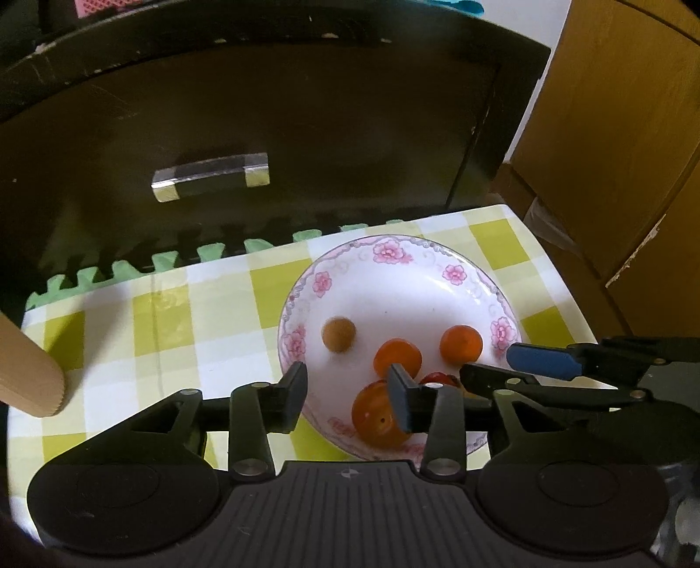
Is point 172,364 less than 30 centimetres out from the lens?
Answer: yes
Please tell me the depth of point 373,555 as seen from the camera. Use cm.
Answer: Roughly 3.8 centimetres from the viewpoint.
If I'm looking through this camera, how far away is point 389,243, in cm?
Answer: Close to 26.7 centimetres.
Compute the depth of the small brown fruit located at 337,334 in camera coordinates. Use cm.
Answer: The depth is 24.0 centimetres.
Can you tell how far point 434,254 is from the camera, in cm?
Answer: Close to 26.8 centimetres.
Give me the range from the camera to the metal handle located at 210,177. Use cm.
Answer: Roughly 21.0 centimetres from the viewpoint.
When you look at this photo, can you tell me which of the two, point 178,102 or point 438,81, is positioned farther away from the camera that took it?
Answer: Probably point 438,81.
